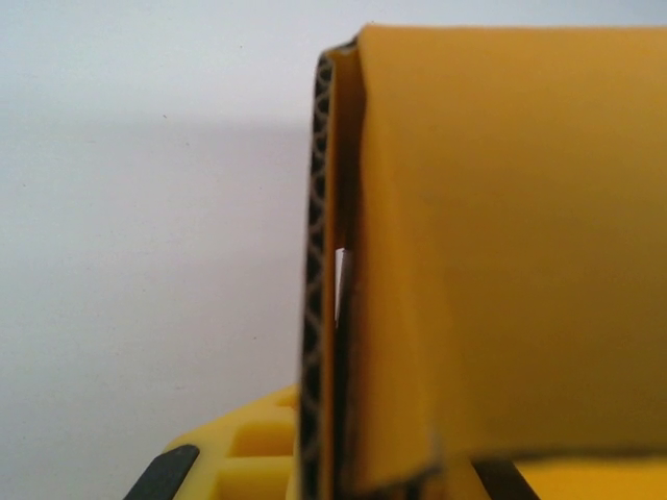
[request] From the camera, how far is the spot at pixel (67, 279)?
[reply] Around 0.187 m
[request] please estimate depth for the spot at pixel (244, 83)
[reply] Around 0.267 m
[request] How far is the spot at pixel (67, 279) located from the spot at pixel (190, 425)?
[reply] Around 0.088 m
[request] The spot at pixel (225, 156) is how far from the spot at pixel (58, 274)?
[reply] Around 0.105 m
[request] Compared with the spot at pixel (190, 425), is the spot at pixel (225, 156) farther from the camera?
[reply] Yes
